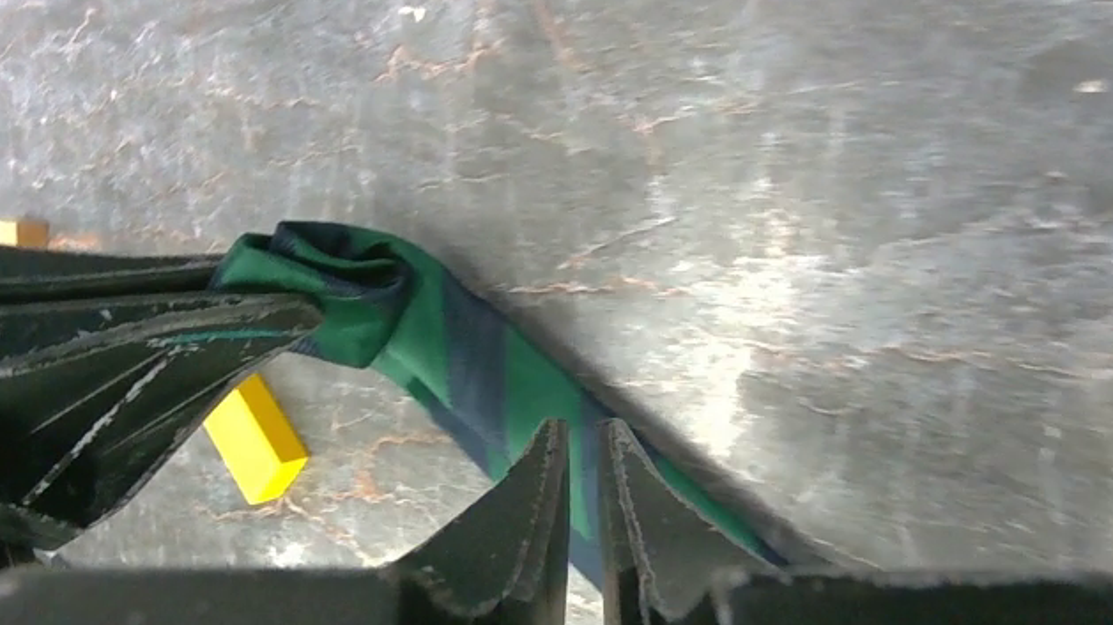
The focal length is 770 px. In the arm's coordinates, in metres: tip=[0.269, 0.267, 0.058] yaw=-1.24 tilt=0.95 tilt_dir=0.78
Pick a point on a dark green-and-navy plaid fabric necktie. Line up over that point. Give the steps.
Dark green-and-navy plaid fabric necktie: pixel (409, 326)
Going straight down, the gripper lands at: (689, 402)
Error right in the picture: about -0.079 m
Error up in the picture: about 0.019 m
Picture right, in the arm's axes = (cos(yaw), sin(yaw)) = (cos(-1.24), sin(-1.24)) = (0.325, -0.946)
Picture up, in the arm's axes = (-sin(yaw), cos(yaw)) = (0.946, 0.325)
Move = error right * picture right + error up * picture up = -0.079 * (0.325, -0.946) + 0.019 * (0.946, 0.325) = (-0.008, 0.081) m
Target = tip + move = (0.269, 0.267) + (-0.008, 0.081) = (0.261, 0.348) m
Distance to move = sqrt((-0.008)^2 + 0.081^2) = 0.081 m
Already lined up (within 0.02 m)? 0.081 >= 0.02, so no
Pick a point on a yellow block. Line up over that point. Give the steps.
Yellow block: pixel (253, 434)
Going straight down, the gripper lands at: (689, 402)
Error right in the picture: about -0.161 m
Error up in the picture: about -0.021 m
Picture right, in the arm's axes = (cos(yaw), sin(yaw)) = (cos(-1.24), sin(-1.24)) = (0.325, -0.946)
Picture up, in the arm's axes = (-sin(yaw), cos(yaw)) = (0.946, 0.325)
Move = error right * picture right + error up * picture up = -0.161 * (0.325, -0.946) + (-0.021) * (0.946, 0.325) = (-0.072, 0.145) m
Target = tip + move = (0.269, 0.267) + (-0.072, 0.145) = (0.197, 0.412) m
Distance to move = sqrt((-0.072)^2 + 0.145^2) = 0.162 m
Already lined up (within 0.02 m)? 0.162 >= 0.02, so no
